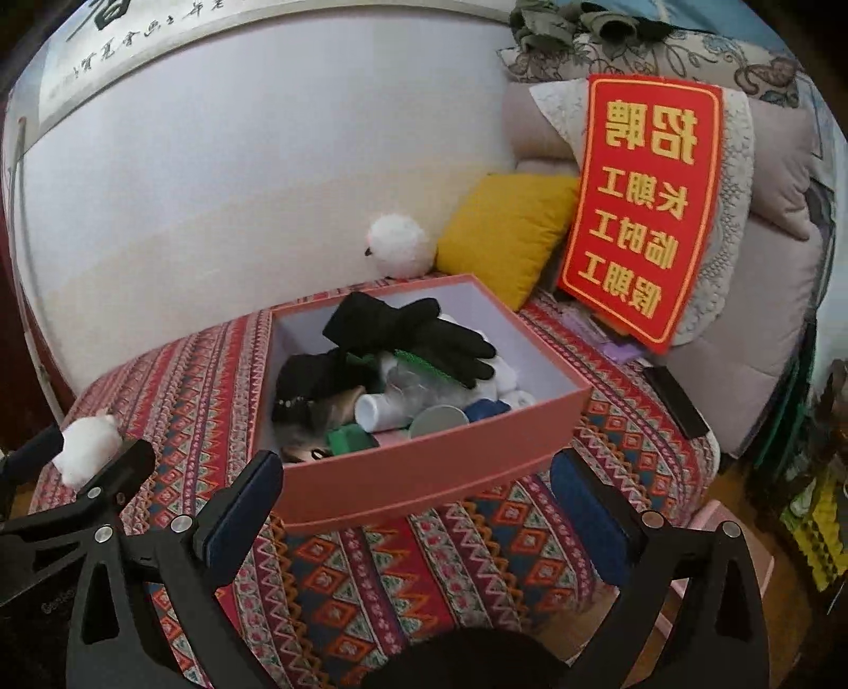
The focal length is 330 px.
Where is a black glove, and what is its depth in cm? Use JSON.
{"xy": [363, 324], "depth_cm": 38.5}
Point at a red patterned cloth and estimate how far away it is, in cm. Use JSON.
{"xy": [322, 606], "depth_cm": 25.5}
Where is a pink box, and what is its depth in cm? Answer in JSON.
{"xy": [366, 486], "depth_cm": 28.8}
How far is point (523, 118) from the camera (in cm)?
67.8
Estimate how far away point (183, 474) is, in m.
0.391
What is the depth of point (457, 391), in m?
0.404
